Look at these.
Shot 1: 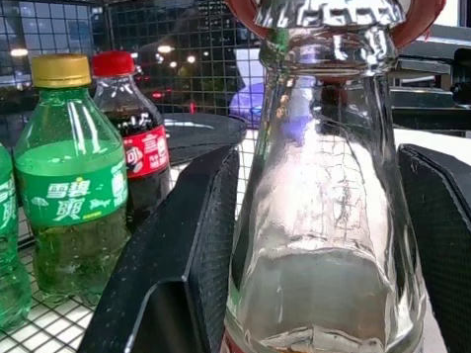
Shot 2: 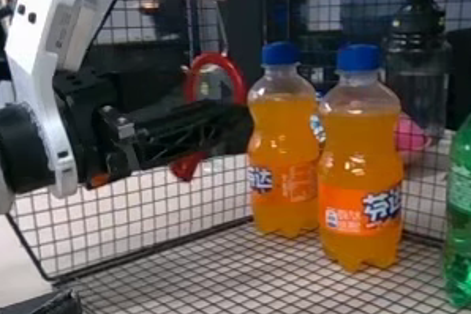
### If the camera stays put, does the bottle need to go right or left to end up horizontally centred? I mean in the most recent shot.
left

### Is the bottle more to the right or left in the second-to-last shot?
left

